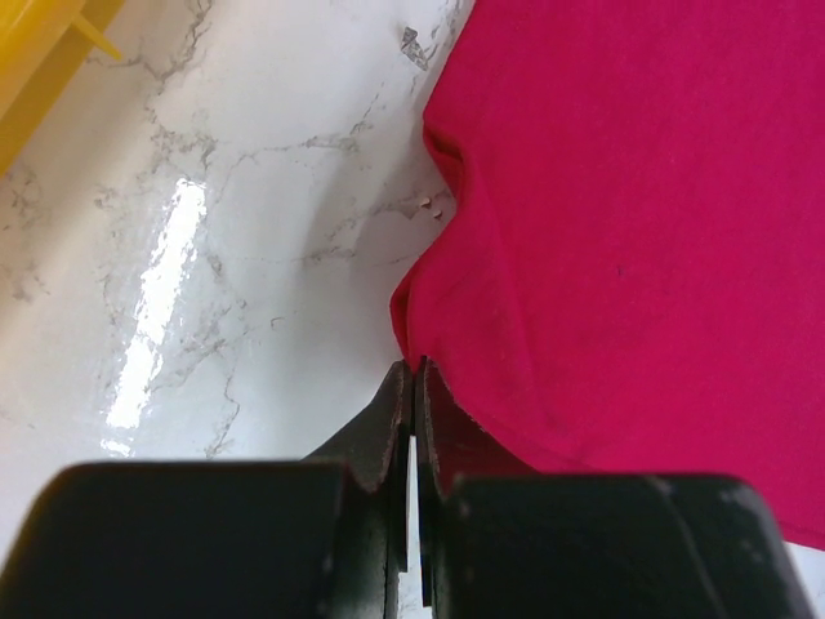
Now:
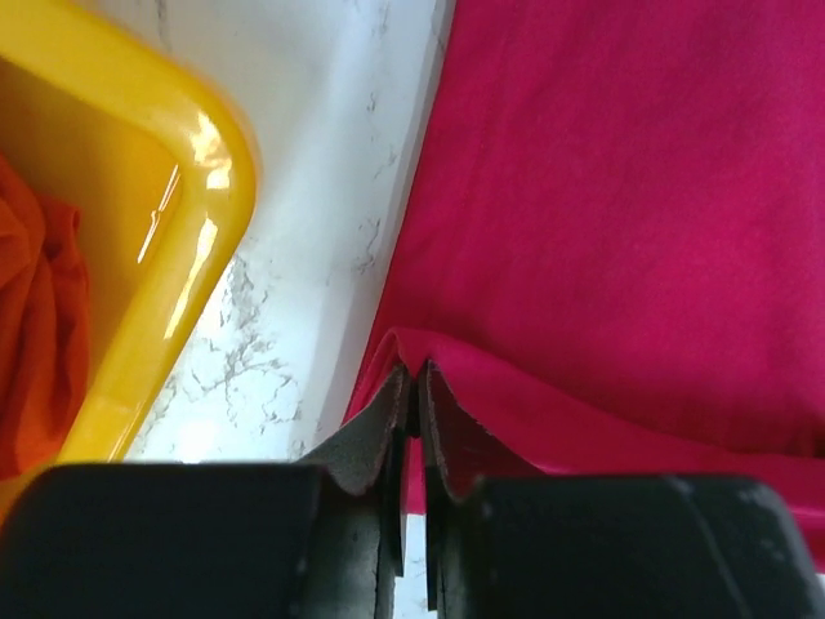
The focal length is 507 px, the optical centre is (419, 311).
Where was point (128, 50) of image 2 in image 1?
out of view
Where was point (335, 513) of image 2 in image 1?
on the gripper
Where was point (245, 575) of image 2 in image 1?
on the gripper
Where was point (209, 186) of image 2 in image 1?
out of view
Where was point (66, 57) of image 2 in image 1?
out of view
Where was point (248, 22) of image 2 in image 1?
out of view
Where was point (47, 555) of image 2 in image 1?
on the gripper
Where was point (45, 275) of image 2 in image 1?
out of view
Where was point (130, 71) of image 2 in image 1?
out of view
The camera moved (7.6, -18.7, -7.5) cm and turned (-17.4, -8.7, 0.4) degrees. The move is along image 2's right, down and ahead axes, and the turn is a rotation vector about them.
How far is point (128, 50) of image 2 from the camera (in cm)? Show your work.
In image 1: out of view, so can't triangulate
Depth ≈ 7.3 cm
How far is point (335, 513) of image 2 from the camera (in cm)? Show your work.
In image 1: it moves with the camera, so can't triangulate
Depth ≈ 3.7 cm
